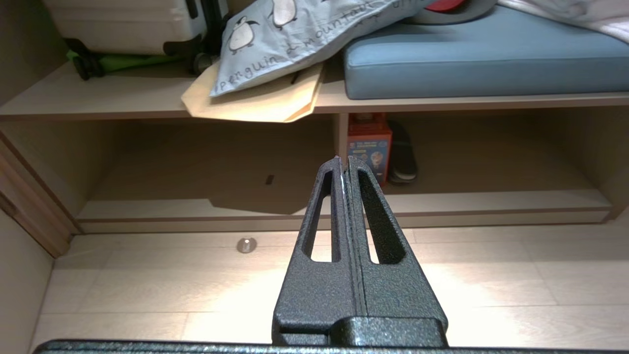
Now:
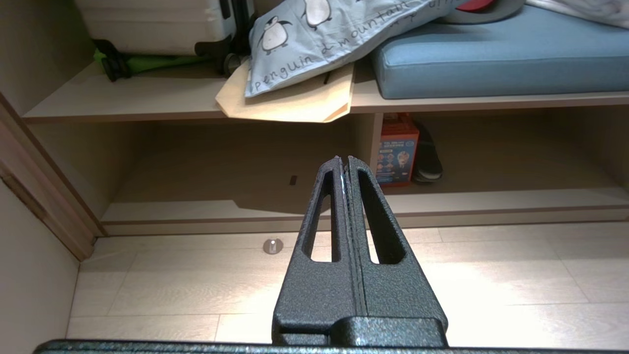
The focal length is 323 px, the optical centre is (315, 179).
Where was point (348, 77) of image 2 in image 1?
[314, 78]
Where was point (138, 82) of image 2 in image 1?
[110, 81]
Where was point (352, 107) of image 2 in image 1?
[316, 107]
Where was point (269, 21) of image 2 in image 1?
[238, 21]
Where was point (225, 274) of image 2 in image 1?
[197, 272]
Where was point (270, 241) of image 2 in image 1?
[244, 240]
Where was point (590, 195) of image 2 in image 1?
[566, 197]
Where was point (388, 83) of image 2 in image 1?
[352, 84]
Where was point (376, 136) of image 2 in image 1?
[343, 137]
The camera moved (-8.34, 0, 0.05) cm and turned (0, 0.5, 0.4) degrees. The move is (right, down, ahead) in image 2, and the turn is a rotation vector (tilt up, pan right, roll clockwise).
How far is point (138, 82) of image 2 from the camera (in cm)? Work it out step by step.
Match in image 1: (110, 81)
Lens distortion: small
Corrected for the turn = (110, 81) rotated by (0, -0.5, -0.4) degrees = (105, 82)
Parallax in x = 105 − 138 = -33 px
Pixels from centre = 105 − 315 = -210 px
Depth = (focal length × move right − pixels from centre × move ahead) ÷ parallax = (323 × (-8.34) − (-210) × 0.05) ÷ (-33) = (-2693.82 − (-10.5)) ÷ (-33) = -2683.32 ÷ (-33) = 81.3 cm
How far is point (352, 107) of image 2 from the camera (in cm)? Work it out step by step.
Match in image 1: (316, 107)
Lens distortion: small
Corrected for the turn = (316, 107) rotated by (0, -0.5, -0.4) degrees = (313, 107)
Parallax in x = 313 − 352 = -39 px
Pixels from centre = 313 − 315 = -2 px
Depth = (focal length × move right − pixels from centre × move ahead) ÷ parallax = (323 × (-8.34) − (-2) × 0.05) ÷ (-39) = (-2693.82 − (-0.1)) ÷ (-39) = -2693.72 ÷ (-39) = 69.1 cm
